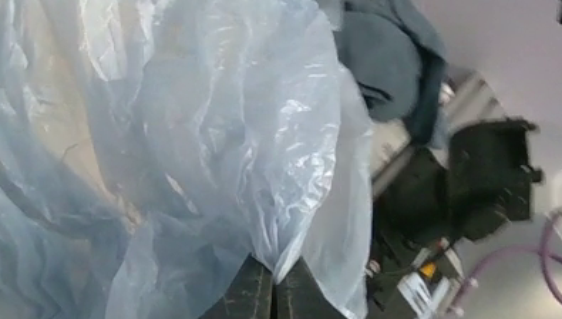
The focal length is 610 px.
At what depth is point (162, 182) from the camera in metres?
0.143

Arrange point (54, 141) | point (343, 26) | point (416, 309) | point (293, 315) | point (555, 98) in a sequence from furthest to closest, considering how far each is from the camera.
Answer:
point (555, 98) → point (343, 26) → point (416, 309) → point (54, 141) → point (293, 315)

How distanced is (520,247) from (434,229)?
0.779 feet

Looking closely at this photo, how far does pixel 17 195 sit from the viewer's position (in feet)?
0.503

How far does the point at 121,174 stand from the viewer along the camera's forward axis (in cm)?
14.7

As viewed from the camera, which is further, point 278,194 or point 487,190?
point 487,190

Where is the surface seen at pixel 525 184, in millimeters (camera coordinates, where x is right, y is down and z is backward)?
(190, 20, -470)

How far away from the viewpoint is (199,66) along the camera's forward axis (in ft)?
0.476

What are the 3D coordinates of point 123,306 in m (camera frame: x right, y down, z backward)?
(-0.036, 0.033, -0.138)

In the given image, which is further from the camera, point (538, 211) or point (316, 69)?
point (538, 211)

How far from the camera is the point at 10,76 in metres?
0.150

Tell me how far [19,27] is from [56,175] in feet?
0.124

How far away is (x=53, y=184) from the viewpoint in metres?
0.151

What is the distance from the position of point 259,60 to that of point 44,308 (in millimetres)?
85

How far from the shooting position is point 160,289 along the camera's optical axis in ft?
0.454

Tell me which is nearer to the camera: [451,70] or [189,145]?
[189,145]

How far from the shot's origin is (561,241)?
31.38 inches

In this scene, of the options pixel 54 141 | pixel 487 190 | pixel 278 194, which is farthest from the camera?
pixel 487 190

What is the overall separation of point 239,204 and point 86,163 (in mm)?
44

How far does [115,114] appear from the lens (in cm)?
14.7

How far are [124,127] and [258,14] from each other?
44 mm

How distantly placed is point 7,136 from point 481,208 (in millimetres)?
412

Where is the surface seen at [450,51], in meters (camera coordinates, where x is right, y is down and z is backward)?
(0.230, -0.145, -0.832)
